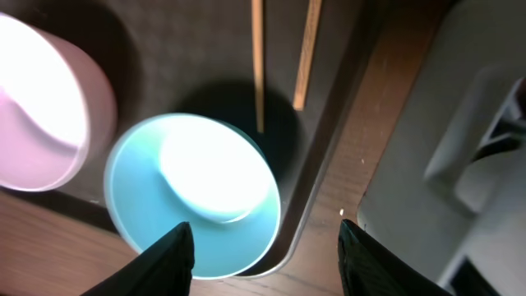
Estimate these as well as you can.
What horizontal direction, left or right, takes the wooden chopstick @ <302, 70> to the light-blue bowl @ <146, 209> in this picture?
left

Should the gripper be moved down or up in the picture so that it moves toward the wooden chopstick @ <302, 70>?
up

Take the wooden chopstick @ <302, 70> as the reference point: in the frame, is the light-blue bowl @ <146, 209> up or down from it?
down

